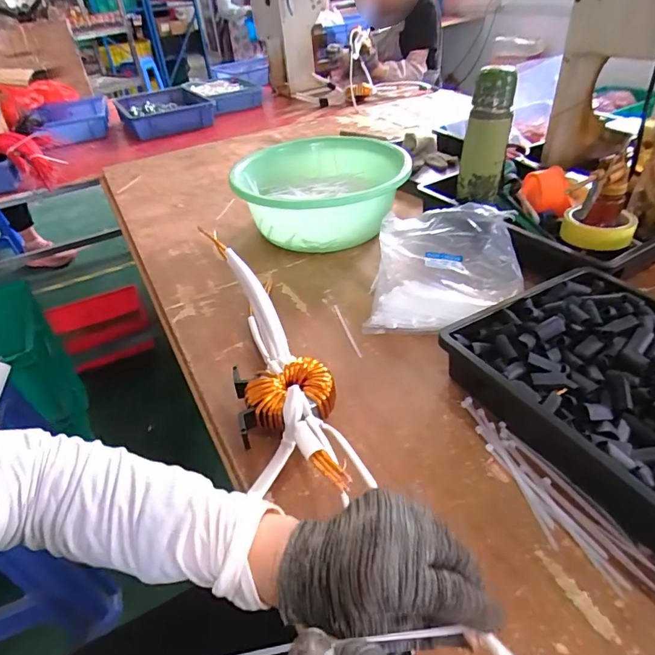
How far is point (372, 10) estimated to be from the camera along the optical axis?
2116mm

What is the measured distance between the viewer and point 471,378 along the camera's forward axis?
504 millimetres

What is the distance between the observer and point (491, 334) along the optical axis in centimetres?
50.4

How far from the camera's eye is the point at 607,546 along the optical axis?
14.71 inches

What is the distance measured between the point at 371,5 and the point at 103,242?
1.711 metres

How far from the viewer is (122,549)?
11.96 inches

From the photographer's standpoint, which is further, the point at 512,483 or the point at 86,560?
the point at 512,483

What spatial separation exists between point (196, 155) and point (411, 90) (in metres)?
0.828

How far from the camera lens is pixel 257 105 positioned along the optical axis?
5.467 ft

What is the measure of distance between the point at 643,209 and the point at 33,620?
4.177 ft

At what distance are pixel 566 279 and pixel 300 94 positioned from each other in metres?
1.468

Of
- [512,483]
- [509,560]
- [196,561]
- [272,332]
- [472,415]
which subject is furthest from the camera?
[272,332]

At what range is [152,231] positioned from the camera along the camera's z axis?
903mm

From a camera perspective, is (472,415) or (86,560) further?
(472,415)

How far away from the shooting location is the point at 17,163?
3.714ft

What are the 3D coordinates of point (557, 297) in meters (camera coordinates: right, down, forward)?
(0.270, -0.036, 0.537)

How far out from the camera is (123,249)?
2.235m

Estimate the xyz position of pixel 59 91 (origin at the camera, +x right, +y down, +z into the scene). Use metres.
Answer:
(-1.031, -0.911, 1.687)

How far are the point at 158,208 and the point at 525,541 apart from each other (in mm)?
921

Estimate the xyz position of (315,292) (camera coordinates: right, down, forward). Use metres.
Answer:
(-0.019, -0.055, 0.693)

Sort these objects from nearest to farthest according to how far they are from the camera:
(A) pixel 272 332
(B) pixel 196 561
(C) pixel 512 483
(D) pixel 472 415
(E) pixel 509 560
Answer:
(B) pixel 196 561, (E) pixel 509 560, (C) pixel 512 483, (D) pixel 472 415, (A) pixel 272 332

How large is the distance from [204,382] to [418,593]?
14.44 inches
